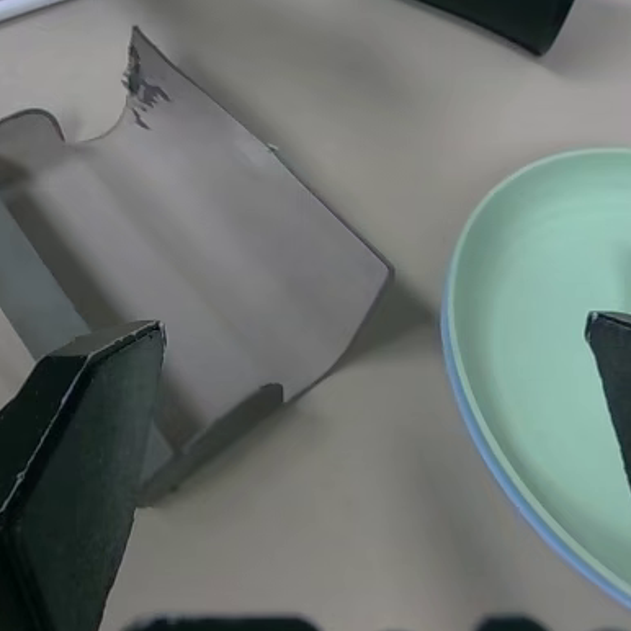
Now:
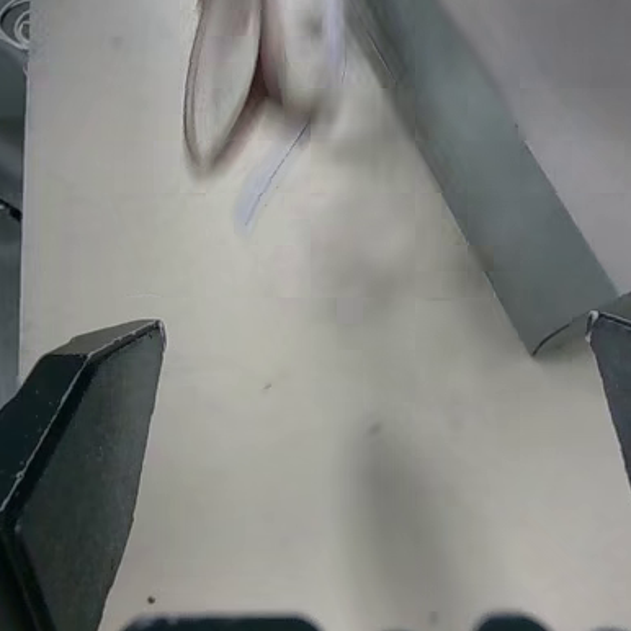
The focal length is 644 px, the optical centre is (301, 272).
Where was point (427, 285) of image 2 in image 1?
hidden
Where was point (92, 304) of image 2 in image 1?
out of view
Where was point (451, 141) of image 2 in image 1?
[42, 342]
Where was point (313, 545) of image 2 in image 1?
out of view
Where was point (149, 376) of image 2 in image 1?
on the gripper
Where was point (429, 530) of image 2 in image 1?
out of view
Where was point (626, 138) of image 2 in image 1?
[218, 284]
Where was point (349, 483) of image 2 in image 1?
out of view
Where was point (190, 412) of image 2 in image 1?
out of view
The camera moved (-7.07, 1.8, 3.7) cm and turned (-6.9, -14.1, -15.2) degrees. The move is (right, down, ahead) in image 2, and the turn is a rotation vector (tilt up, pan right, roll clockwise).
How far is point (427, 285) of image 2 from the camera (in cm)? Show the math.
In image 1: hidden, so can't triangulate
Depth ≈ 18.0 cm
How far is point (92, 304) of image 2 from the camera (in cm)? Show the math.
In image 1: out of view, so can't triangulate
Depth ≈ 18.3 cm
